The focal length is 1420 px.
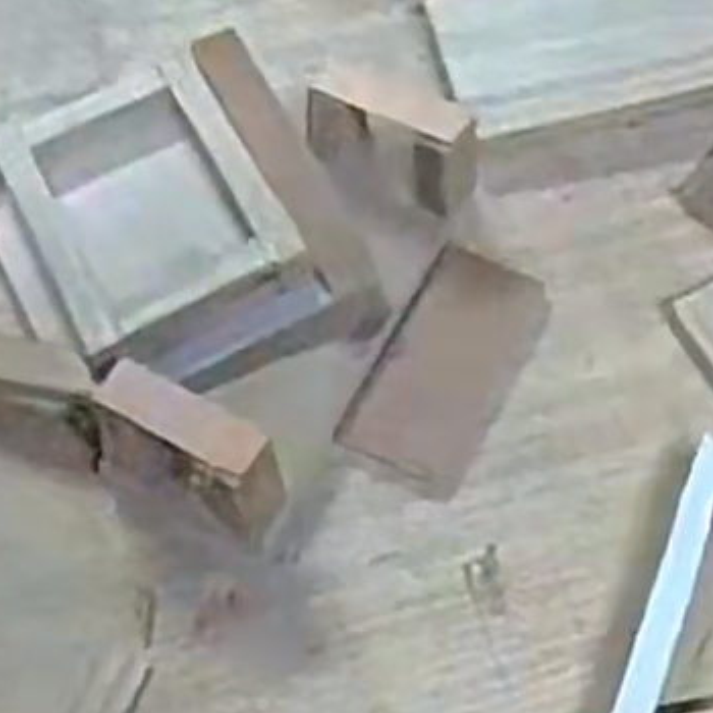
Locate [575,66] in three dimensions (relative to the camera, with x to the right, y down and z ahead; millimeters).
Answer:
(87, -115, 558)

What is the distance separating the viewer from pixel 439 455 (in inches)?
19.54

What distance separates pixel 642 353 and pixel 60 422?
0.679 feet

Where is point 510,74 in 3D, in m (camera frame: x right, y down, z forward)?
(0.061, -0.111, 0.555)

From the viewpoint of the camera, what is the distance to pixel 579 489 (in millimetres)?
488

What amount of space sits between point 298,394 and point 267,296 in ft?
0.116

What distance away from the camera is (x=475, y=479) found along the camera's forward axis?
0.493 meters

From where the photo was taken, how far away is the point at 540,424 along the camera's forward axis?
0.500m

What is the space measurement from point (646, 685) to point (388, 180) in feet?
0.695

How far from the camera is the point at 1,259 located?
52.5cm

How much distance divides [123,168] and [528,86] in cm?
15.9

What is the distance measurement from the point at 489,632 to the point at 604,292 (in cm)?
13.7

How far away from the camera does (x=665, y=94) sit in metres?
0.554

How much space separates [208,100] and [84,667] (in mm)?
212

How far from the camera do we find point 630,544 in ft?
1.560

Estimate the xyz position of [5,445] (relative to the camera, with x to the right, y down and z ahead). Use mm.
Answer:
(-121, 31, 500)

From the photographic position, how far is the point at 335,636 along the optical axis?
0.466 meters

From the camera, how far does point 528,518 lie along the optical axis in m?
0.484
